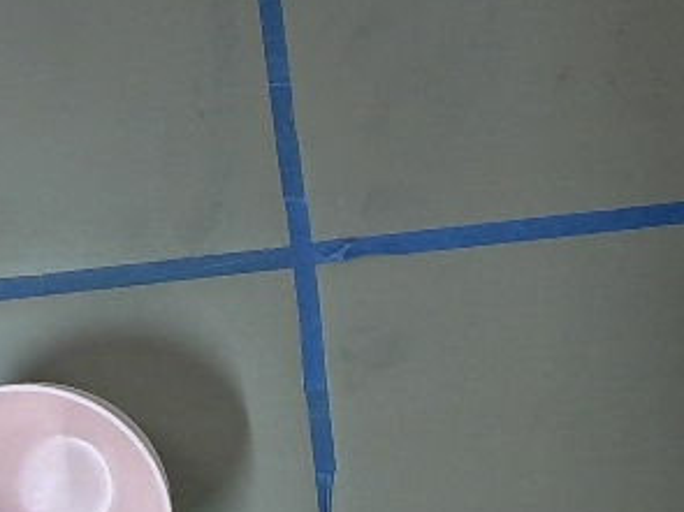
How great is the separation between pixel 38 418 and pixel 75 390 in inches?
1.44

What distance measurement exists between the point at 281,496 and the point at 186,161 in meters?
0.160

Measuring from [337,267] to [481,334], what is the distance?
0.072 m

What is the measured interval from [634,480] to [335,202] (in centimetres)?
18.8

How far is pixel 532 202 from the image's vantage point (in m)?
0.480

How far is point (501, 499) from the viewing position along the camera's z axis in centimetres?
49.5

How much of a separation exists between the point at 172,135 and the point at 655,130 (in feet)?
0.700

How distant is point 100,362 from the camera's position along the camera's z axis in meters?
0.492

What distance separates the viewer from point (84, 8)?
1.553ft

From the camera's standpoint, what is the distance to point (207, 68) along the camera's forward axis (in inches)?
18.72

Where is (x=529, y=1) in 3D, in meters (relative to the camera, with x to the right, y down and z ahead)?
(0.082, -0.111, 0.470)

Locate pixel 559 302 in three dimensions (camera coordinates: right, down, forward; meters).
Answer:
(0.098, 0.021, 0.485)

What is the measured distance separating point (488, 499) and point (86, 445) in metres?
0.185

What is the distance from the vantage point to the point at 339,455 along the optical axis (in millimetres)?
495

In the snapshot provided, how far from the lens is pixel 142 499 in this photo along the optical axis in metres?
0.481

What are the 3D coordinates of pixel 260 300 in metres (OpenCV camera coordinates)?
(-0.037, 0.020, 0.487)

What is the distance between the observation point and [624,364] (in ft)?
1.599

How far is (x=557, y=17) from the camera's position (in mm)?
471
